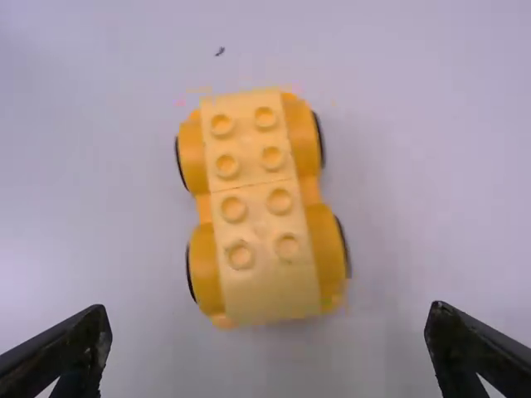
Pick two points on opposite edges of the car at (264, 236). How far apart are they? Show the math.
Actual size ≈ 8.6 cm
Edges: (246, 92), (275, 321)
Size in the image = √((275 - 246)² + (321 - 92)²) = 231 px
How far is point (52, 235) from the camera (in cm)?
15.6
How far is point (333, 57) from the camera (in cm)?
17.0
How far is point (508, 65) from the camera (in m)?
0.162
